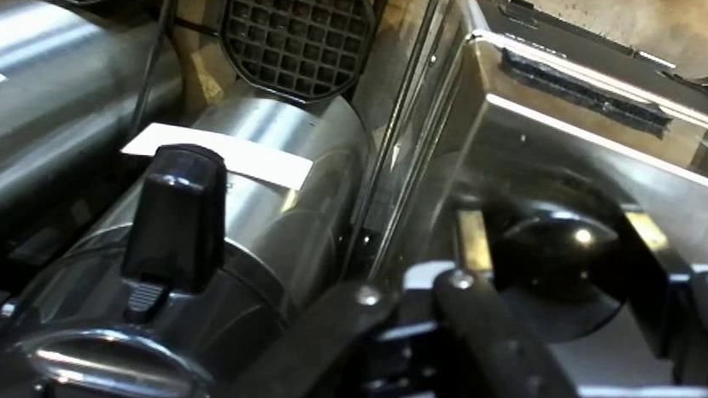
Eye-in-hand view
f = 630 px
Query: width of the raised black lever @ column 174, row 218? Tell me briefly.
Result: The breadth of the raised black lever @ column 174, row 218 is about 3.8 centimeters.
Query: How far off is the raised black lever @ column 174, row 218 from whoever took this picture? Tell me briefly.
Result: Along the camera's viewing axis, the raised black lever @ column 174, row 218 is 25.8 centimeters out.
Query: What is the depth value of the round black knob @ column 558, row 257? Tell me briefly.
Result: The camera sees the round black knob @ column 558, row 257 at a depth of 15.6 centimeters.
